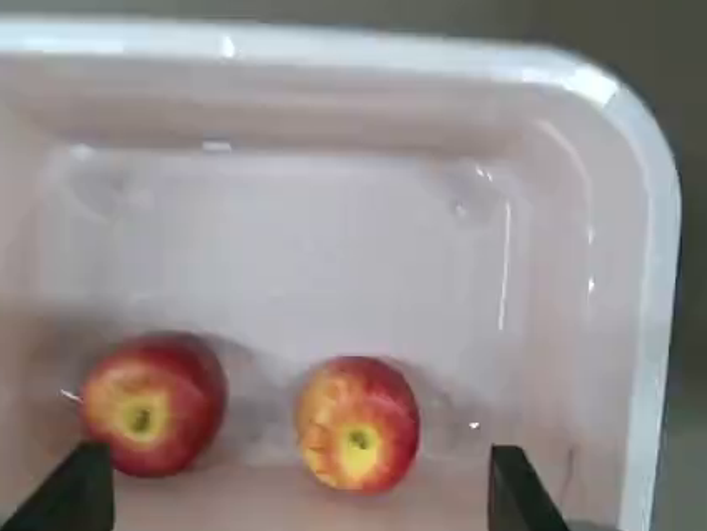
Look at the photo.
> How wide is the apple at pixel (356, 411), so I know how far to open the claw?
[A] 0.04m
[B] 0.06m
[B] 0.06m
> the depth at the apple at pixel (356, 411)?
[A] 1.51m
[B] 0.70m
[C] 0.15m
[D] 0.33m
[D] 0.33m
